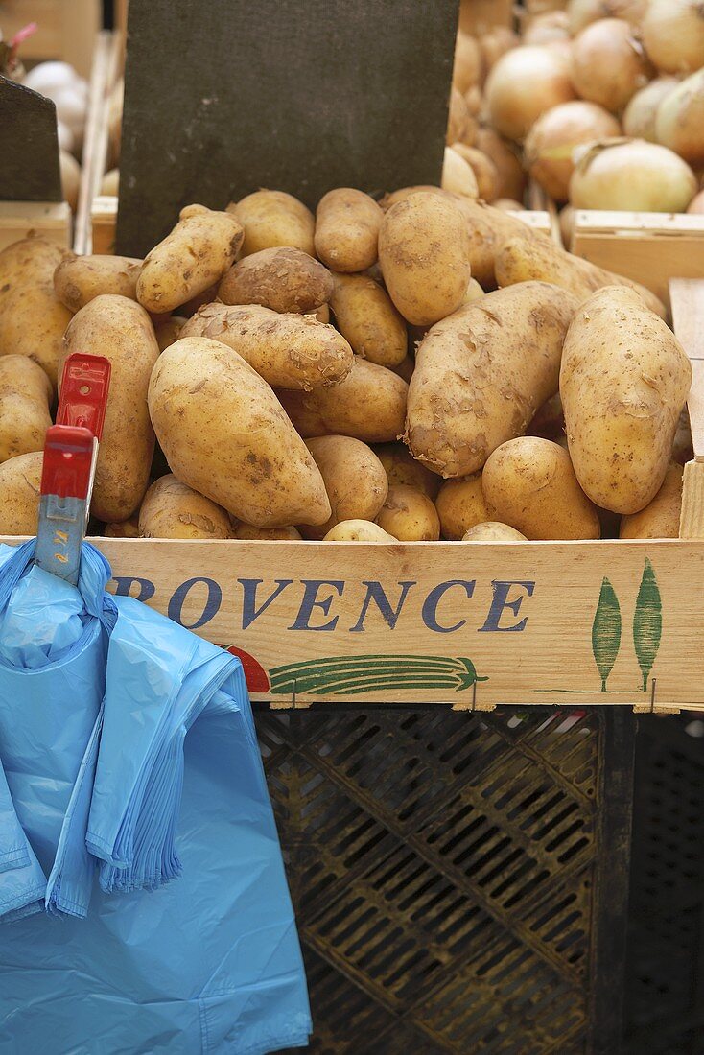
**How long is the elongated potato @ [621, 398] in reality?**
11.3 cm

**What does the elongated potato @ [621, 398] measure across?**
6.2 cm

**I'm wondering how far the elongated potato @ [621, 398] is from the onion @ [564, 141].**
56.9 cm

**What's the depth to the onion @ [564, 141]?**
136.7 cm

